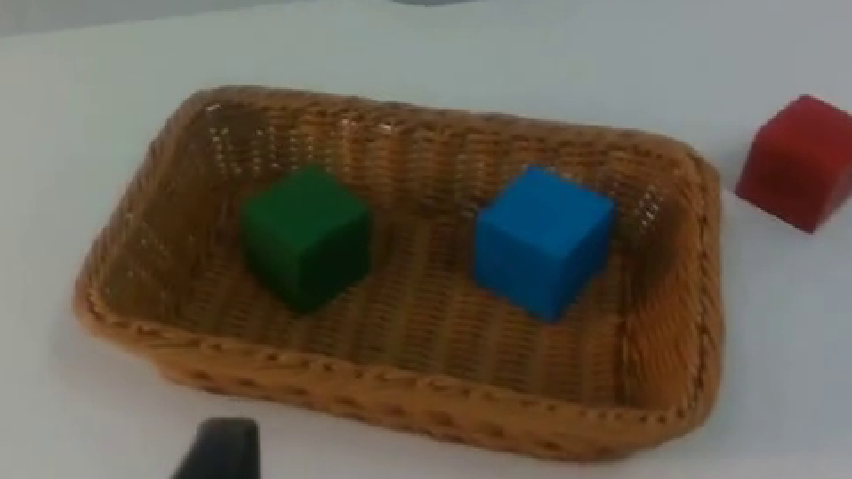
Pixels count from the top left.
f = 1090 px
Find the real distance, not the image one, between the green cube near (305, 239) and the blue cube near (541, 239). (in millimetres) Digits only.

115

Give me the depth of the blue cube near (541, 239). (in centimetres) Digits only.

52.8

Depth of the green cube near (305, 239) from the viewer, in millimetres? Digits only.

536

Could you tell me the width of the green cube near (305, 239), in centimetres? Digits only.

6.9

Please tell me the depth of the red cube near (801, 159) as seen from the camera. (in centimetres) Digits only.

58.9

